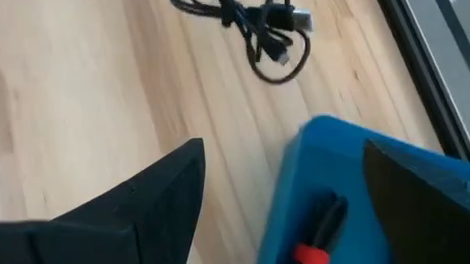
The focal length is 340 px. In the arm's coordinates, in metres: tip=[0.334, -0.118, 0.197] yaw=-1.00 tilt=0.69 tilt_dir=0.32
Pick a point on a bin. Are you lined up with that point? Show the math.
Bin: pixel (355, 232)
Spot straight below the gripper: (224, 181)
Gap right in the picture ~ 0.124 m
Gap up in the picture ~ -0.044 m
Picture right, in the arm's axes = (cos(yaw), sin(yaw)) = (cos(-1.00), sin(-1.00)) = (0.540, -0.841)
Picture up, in the arm's axes = (-sin(yaw), cos(yaw)) = (0.841, 0.540)
Move = gap right * picture right + gap up * picture up = 0.124 * (0.540, -0.841) + (-0.044) * (0.841, 0.540) = (0.030, -0.128) m
Target = tip + move = (0.334, -0.118) + (0.030, -0.128) = (0.364, -0.246) m
Length of the move = sqrt(0.030**2 + (-0.128)**2) = 0.131 m
Lined up (within 0.02 m)? 0.131 >= 0.02, so no
